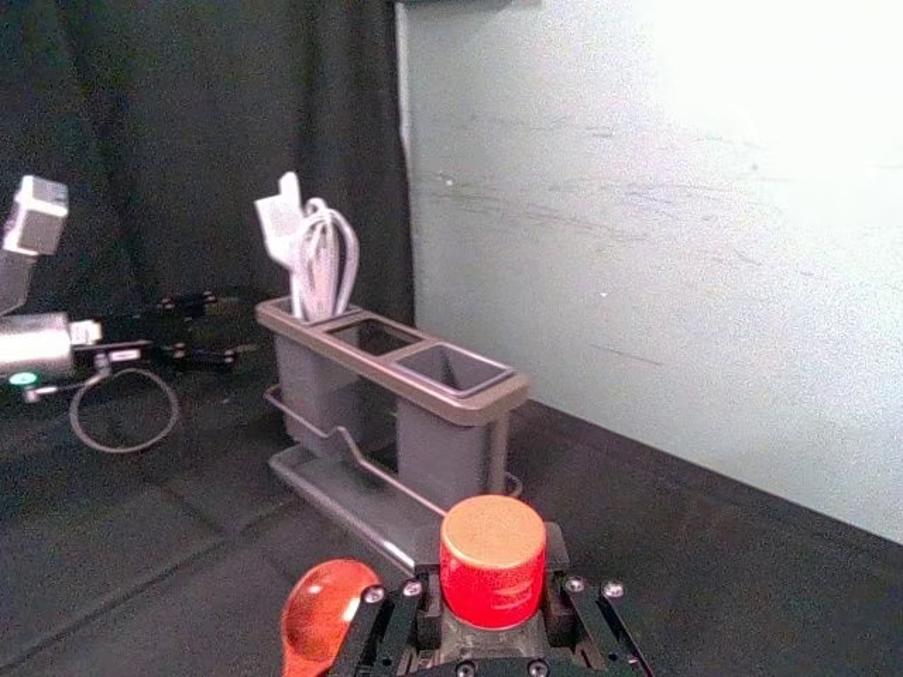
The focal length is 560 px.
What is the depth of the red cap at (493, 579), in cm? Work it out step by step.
Real size ≈ 3.0 cm
Endpoints: (493, 495), (493, 631)
Apparent size = 631 - 495 = 136 px
Distance from the camera = focal length · real size / apparent size = 560 · 3.0 / 136 = 12.4 cm
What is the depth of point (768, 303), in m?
0.723
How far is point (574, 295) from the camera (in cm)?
90.8
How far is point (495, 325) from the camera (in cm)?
103.8
